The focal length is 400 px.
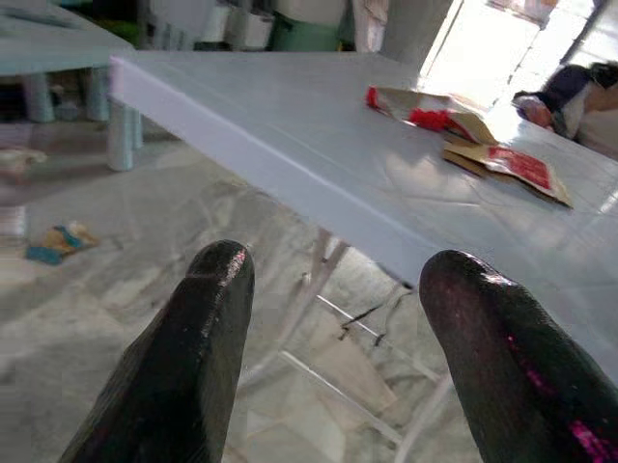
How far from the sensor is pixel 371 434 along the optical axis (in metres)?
0.94

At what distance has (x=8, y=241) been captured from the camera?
102.8 cm

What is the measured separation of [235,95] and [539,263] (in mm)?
319

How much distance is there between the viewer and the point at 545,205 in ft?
1.43

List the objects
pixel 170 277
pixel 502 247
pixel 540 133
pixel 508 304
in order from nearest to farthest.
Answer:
pixel 508 304 → pixel 502 247 → pixel 540 133 → pixel 170 277

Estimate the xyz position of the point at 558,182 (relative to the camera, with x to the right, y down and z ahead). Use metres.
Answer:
(0.309, -0.062, 0.494)

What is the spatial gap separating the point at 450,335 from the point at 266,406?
3.024 ft

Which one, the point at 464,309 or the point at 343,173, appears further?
the point at 343,173

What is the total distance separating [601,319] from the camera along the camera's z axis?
28.6cm

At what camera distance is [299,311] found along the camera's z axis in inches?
33.80

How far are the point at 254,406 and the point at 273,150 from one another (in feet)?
2.47

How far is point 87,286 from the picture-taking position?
1.00m

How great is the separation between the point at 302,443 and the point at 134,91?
0.81 metres

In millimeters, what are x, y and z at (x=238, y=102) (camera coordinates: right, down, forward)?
(-74, -127, 384)

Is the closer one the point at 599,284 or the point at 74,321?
the point at 599,284

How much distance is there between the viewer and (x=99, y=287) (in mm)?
1008

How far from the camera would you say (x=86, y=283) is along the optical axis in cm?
100.6

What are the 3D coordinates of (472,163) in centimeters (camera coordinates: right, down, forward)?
(18.5, -8.0, 45.6)

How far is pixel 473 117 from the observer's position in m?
0.54

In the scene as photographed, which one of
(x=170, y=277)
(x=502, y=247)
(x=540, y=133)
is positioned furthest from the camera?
(x=170, y=277)

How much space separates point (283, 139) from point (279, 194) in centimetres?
5.3

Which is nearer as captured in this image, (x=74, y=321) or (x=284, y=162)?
(x=284, y=162)

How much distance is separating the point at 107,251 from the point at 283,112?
90.9 cm
